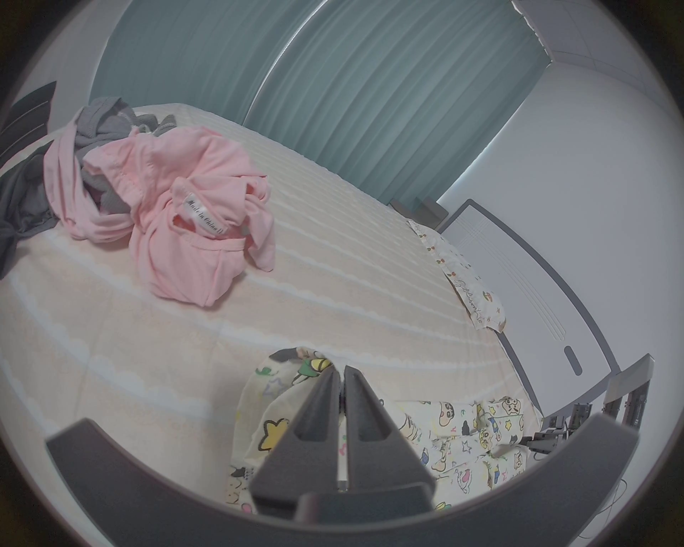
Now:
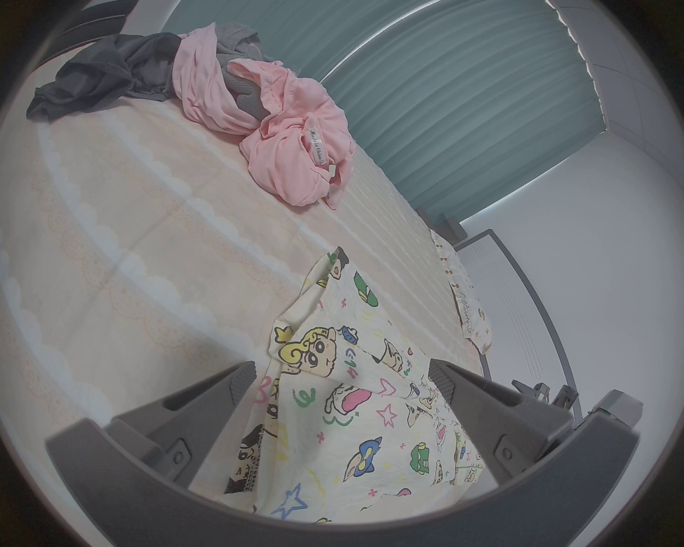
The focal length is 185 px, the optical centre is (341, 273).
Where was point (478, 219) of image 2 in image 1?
[454, 192]
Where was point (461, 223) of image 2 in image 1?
[438, 202]
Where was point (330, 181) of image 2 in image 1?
[245, 246]
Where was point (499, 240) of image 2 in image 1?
[482, 208]
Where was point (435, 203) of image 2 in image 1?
[406, 190]
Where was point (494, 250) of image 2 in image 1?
[480, 219]
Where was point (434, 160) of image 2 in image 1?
[391, 148]
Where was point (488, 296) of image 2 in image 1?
[488, 270]
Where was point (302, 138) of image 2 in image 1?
[176, 219]
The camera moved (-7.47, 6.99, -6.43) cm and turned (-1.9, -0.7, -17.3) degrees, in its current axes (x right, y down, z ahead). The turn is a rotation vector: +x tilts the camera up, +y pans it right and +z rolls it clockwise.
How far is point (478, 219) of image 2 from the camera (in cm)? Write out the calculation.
In image 1: (454, 192)
Lens distortion: too large to triangulate
Depth: about 140.8 cm
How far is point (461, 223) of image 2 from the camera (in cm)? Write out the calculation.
In image 1: (438, 202)
Lens distortion: too large to triangulate
Depth: about 153.4 cm
